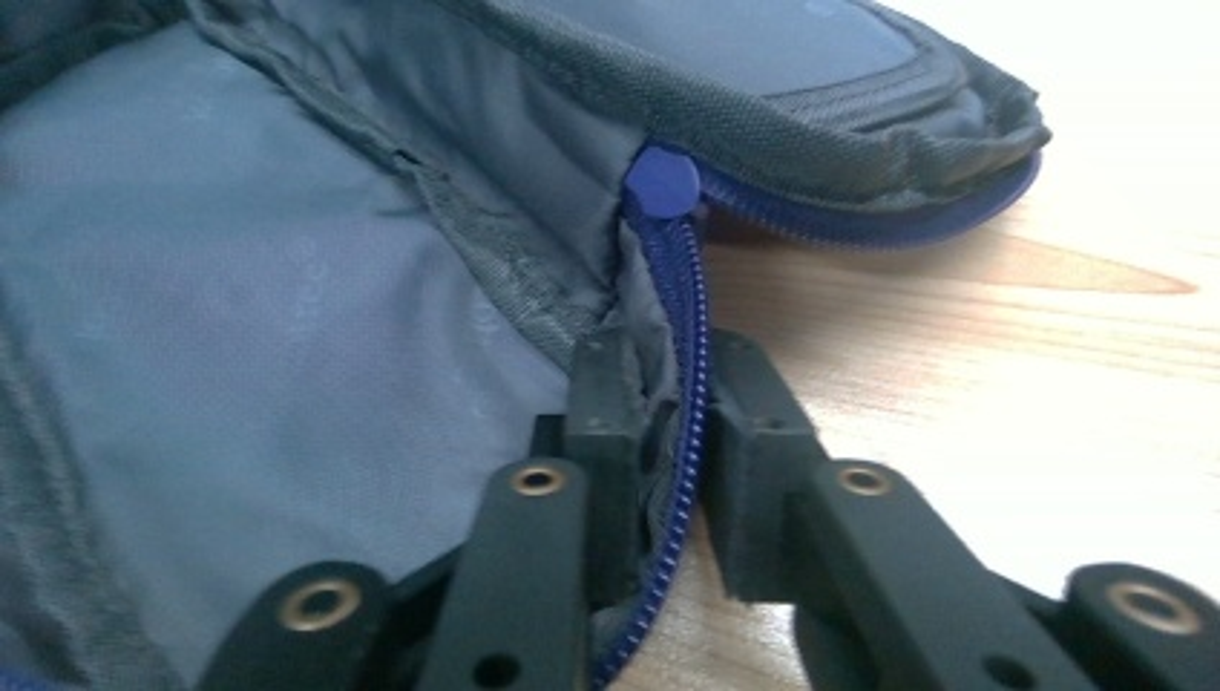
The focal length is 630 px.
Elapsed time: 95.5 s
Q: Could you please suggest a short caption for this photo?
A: Gripper at an open zippered bag
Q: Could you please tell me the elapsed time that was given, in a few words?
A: 95.5 s
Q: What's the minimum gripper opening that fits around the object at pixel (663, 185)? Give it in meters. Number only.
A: 0.011
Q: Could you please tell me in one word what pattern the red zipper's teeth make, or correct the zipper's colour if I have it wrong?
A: Blue
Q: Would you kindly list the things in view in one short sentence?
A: A grey fabric bag with a blue zipper, a dark gripper, and a light wooden surface are in view.
